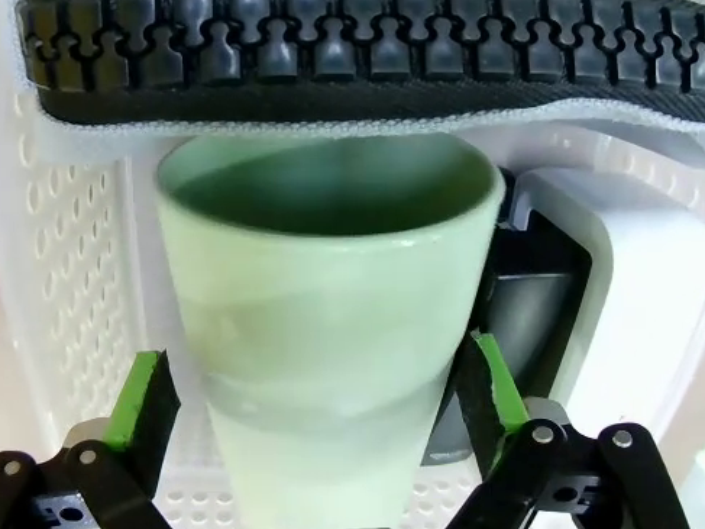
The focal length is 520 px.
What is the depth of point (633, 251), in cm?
12.4
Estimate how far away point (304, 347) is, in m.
0.110
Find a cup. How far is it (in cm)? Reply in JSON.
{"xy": [324, 307], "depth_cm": 10.4}
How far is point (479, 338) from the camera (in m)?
0.129
